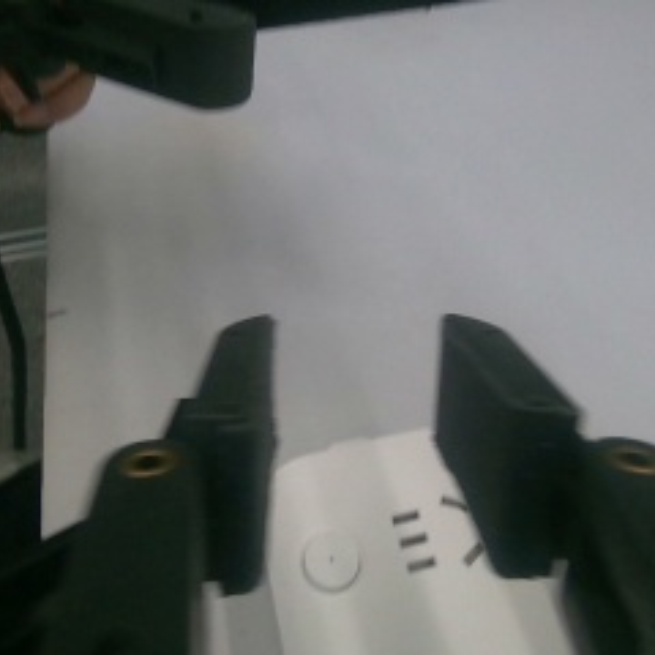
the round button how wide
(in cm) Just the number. 1.4
